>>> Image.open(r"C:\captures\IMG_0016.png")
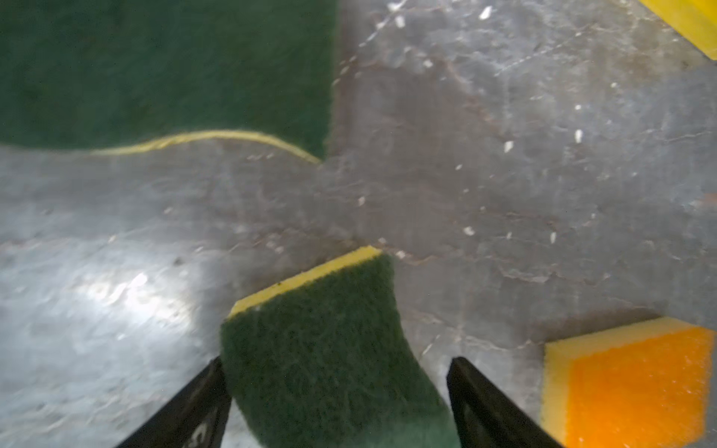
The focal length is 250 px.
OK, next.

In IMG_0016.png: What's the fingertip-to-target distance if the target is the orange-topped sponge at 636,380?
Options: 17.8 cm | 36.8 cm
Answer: 17.8 cm
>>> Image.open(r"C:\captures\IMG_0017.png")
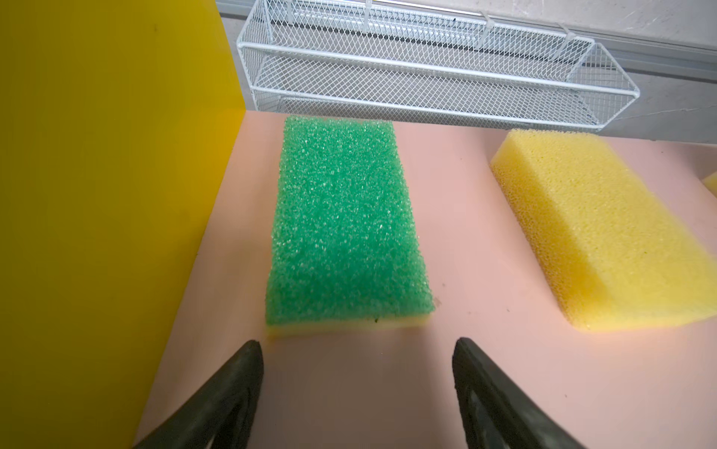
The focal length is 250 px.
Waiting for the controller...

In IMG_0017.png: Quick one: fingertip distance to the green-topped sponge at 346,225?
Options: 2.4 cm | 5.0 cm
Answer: 5.0 cm
